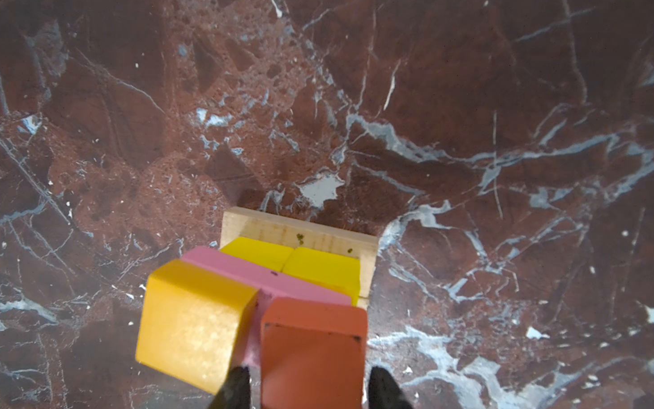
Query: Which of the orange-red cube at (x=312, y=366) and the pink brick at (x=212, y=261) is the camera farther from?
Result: the pink brick
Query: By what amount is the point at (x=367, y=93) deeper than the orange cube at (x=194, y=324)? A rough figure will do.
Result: about 6 centimetres
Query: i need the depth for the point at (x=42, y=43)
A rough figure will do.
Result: about 16 centimetres
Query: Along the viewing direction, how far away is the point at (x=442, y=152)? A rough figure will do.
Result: about 14 centimetres
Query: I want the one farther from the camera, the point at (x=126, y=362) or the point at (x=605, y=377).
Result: the point at (x=126, y=362)
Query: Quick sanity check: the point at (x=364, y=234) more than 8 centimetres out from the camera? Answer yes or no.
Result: yes
